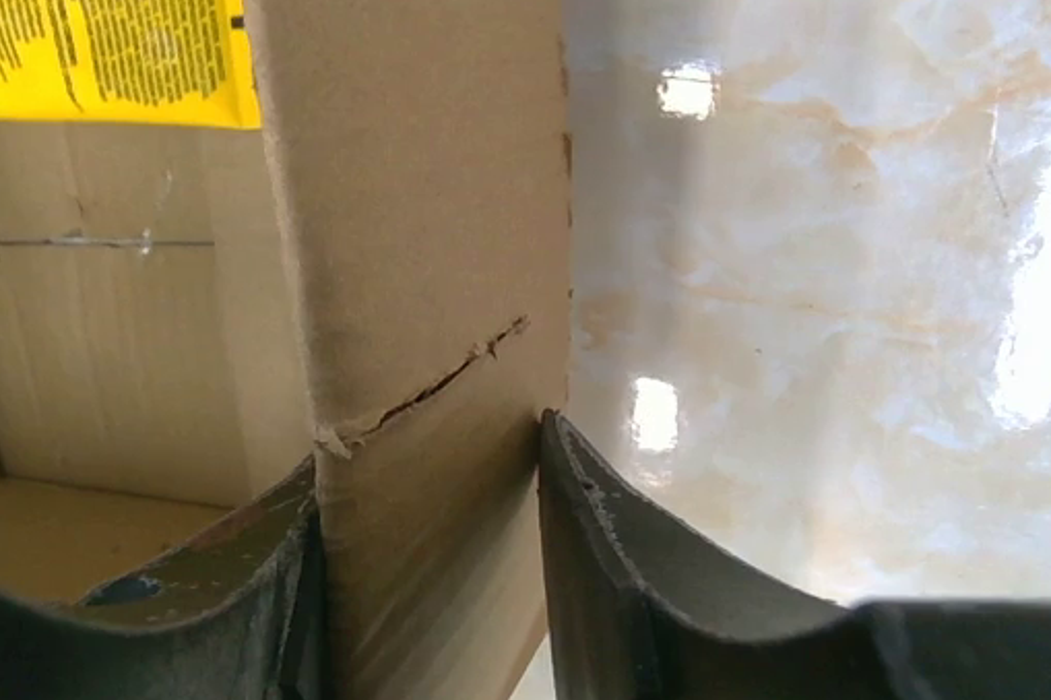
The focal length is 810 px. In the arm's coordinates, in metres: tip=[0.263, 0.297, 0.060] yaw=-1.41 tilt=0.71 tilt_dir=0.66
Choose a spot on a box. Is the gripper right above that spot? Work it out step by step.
Box: at (118, 321)
Going straight down, the gripper lands at: (531, 364)
Error right in the picture ≈ -0.119 m
Error up in the picture ≈ -0.001 m
Picture right, in the arm's axes = (cos(yaw), sin(yaw)) = (cos(-1.41), sin(-1.41)) = (0.160, -0.987)
Picture up, in the arm's axes = (-sin(yaw), cos(yaw)) = (0.987, 0.160)
Move = error right · picture right + error up · picture up = -0.119 · (0.160, -0.987) + (-0.001) · (0.987, 0.160) = (-0.020, 0.117) m
Goal = tip + move = (0.263, 0.297) + (-0.020, 0.117) = (0.243, 0.414) m
Distance to move = √((-0.020)² + 0.117²) = 0.119 m
Lined up (within 0.02 m)? 0.119 ≥ 0.02, so no
